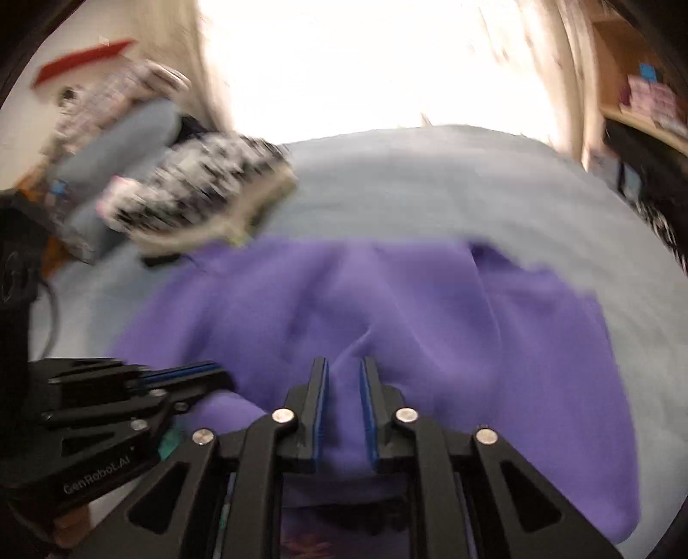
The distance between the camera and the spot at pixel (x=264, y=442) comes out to 6 cm.
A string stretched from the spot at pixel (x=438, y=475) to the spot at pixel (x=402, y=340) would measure 9 cm.
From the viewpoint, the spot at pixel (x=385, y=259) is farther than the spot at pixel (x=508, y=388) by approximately 7 cm.
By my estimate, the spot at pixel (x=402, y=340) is 13 cm from the camera.
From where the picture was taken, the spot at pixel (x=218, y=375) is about 12 cm away.
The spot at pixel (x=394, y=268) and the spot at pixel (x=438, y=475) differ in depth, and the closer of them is the spot at pixel (x=438, y=475).
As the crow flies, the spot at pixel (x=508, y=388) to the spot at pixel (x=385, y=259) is 13 cm.
